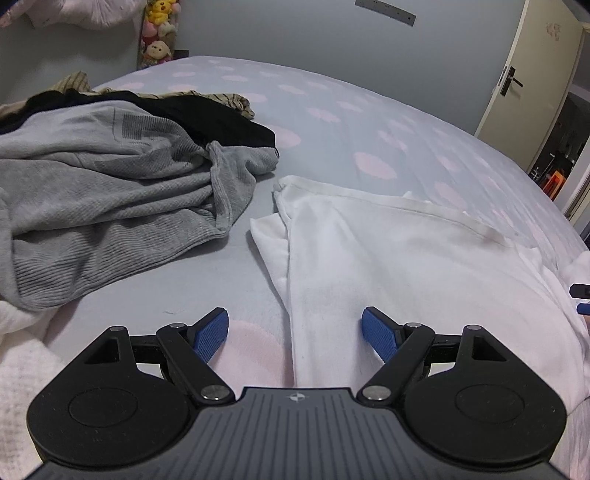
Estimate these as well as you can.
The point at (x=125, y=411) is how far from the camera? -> Depth: 0.046 m.
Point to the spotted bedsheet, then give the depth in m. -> (x=350, y=122), 0.518 m
